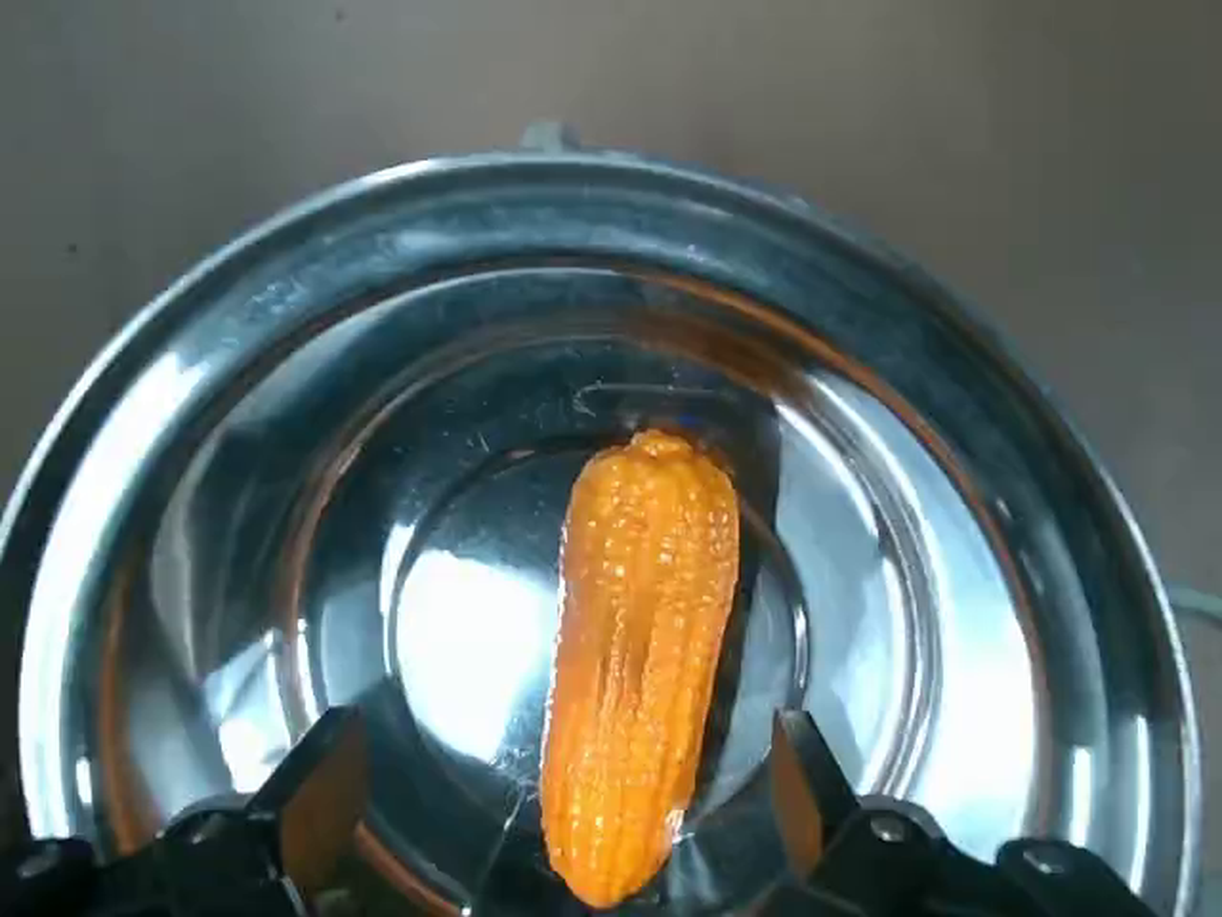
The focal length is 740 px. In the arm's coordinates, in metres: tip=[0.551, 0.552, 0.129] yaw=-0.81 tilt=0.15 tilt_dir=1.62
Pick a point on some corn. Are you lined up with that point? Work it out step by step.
Corn: pixel (638, 631)
Going straight down, the gripper lands at: (594, 675)
Offset right in the image: about 0.011 m
Offset up in the image: about 0.012 m
Image right, in the arm's axes = (cos(yaw), sin(yaw)) = (cos(-0.81), sin(-0.81)) = (0.689, -0.724)
Image up, in the arm's axes = (-sin(yaw), cos(yaw)) = (0.724, 0.689)
Move = offset right * image right + offset up * image up = 0.011 * (0.689, -0.724) + 0.012 * (0.724, 0.689) = (0.016, 0.000) m
Goal = tip + move = (0.551, 0.552) + (0.016, 0.000) = (0.567, 0.552) m
Length of the move = sqrt(0.016^2 + 0.000^2) = 0.016 m
Lined up (within 0.02 m)? 0.016 < 0.02, so yes
